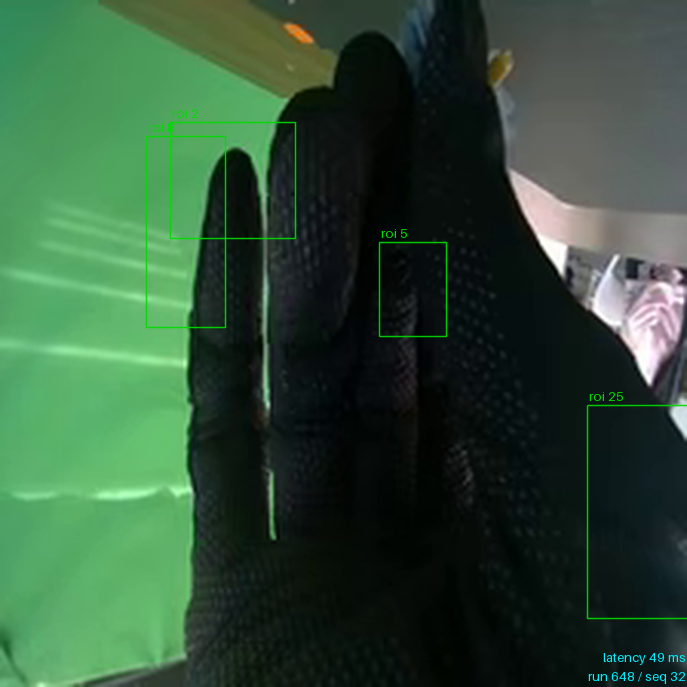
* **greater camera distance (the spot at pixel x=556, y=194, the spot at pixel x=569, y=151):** the spot at pixel x=556, y=194
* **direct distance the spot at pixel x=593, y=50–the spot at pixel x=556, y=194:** 20.1 cm
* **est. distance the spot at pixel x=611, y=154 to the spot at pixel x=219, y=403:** 27.1 cm
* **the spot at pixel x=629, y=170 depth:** 24.9 cm
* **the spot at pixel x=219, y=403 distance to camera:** 9.7 cm
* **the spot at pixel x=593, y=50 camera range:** 15.6 cm
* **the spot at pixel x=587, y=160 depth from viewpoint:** 25.4 cm
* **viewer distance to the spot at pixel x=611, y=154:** 23.6 cm
